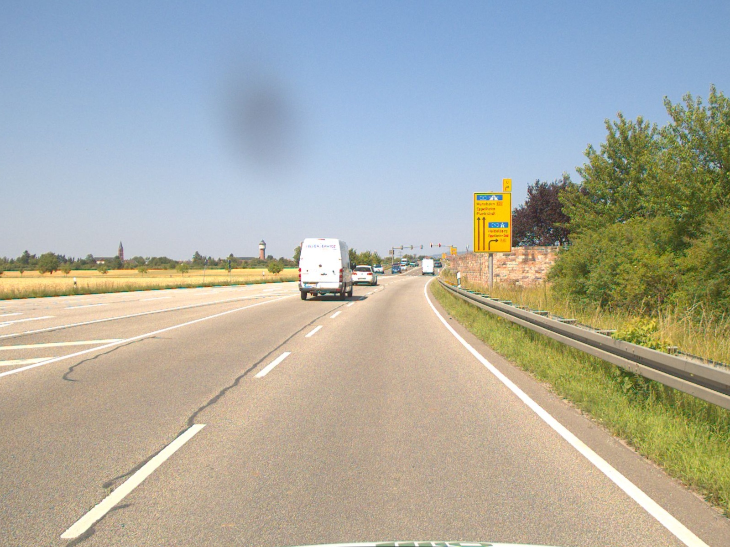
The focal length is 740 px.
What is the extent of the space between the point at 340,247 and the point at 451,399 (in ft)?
76.1

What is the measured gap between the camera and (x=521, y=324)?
1447cm

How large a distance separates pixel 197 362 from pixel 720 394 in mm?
8188

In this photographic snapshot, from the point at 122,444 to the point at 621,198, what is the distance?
945 inches

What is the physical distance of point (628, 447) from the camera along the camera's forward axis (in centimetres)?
631

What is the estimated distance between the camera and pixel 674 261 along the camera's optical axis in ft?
61.0

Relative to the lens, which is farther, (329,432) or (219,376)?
(219,376)

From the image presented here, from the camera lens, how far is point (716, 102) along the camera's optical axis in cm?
2040

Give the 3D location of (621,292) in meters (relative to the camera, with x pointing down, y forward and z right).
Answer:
(0.50, 20.15, 7.10)

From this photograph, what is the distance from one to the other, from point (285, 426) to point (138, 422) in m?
1.42

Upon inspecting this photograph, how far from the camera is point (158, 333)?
1655cm

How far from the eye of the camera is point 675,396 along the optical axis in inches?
277

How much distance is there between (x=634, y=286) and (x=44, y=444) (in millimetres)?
15820

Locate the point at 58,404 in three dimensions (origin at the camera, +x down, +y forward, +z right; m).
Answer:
(1.35, 8.14, -3.32)

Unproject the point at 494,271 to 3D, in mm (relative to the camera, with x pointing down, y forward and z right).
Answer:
(-76, 40805, 7210)

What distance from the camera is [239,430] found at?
6.95 metres

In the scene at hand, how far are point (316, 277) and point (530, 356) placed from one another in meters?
19.9

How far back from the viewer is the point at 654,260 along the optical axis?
62.9 ft

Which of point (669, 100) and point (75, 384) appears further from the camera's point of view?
point (669, 100)

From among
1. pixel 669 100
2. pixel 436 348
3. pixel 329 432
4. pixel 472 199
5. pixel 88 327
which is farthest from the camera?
pixel 472 199

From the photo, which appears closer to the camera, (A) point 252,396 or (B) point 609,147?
(A) point 252,396

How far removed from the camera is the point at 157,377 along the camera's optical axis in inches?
398

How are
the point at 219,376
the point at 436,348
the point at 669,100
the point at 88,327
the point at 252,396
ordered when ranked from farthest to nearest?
the point at 669,100 > the point at 88,327 > the point at 436,348 > the point at 219,376 > the point at 252,396
